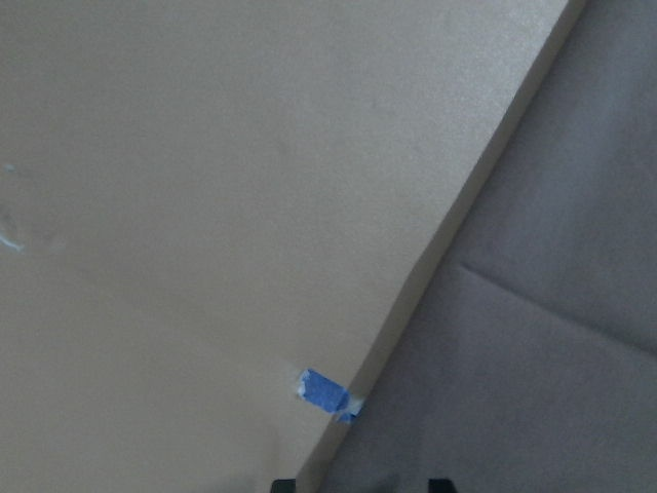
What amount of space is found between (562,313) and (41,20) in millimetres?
202

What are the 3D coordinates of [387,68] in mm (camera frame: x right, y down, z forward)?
(20, -62, 165)

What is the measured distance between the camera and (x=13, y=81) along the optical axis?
14.0 centimetres

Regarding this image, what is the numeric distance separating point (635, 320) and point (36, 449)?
0.721 ft

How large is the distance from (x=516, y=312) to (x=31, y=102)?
17.7cm

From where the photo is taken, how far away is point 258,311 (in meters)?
0.161

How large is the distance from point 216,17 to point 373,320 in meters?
0.113

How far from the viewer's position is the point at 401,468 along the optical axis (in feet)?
0.575

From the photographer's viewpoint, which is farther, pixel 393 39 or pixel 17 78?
pixel 393 39

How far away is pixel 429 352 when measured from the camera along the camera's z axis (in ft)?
0.571

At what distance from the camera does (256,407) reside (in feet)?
0.537

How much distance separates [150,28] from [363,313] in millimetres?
116

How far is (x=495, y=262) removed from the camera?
0.176 meters

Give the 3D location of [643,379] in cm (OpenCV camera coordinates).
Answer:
(12.6, 5.2, 19.0)

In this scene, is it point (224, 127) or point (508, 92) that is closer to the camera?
point (224, 127)

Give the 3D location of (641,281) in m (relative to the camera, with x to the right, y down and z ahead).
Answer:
(0.124, 0.013, 0.189)

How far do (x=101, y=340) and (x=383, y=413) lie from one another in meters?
0.099

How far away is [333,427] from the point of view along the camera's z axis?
0.558 feet

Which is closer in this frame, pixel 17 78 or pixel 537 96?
pixel 17 78

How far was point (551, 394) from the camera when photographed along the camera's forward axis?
184 mm

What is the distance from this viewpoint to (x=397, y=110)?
0.167m
